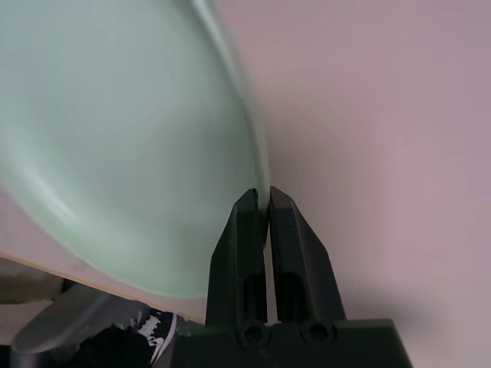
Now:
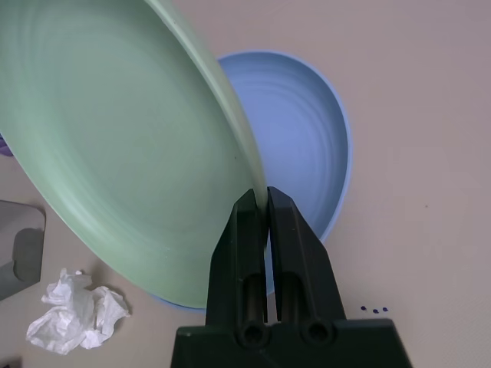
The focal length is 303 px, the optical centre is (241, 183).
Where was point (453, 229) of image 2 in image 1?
out of view
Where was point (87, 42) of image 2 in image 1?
out of view
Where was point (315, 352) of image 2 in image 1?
on the gripper
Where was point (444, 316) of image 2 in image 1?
out of view
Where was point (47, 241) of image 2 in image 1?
out of view
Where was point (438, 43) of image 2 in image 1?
out of view
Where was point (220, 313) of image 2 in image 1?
on the gripper
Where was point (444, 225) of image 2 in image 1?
out of view
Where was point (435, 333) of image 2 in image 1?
out of view
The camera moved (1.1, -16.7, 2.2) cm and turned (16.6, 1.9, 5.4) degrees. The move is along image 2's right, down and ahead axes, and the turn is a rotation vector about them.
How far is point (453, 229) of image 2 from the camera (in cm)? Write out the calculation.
Match in image 1: out of view, so can't triangulate
Depth by eye ~ 16.3 cm
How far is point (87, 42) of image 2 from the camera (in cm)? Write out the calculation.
Match in image 1: out of view, so can't triangulate
Depth by eye ~ 13.6 cm
